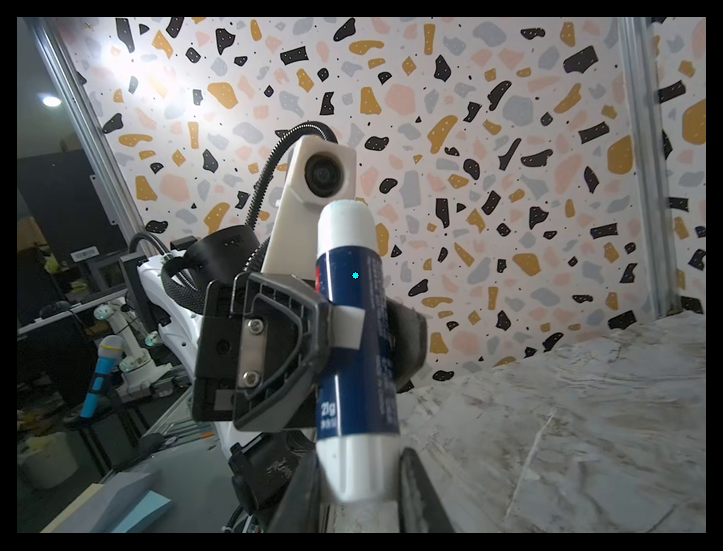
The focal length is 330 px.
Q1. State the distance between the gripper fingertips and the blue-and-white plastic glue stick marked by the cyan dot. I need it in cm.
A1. 5.5 cm

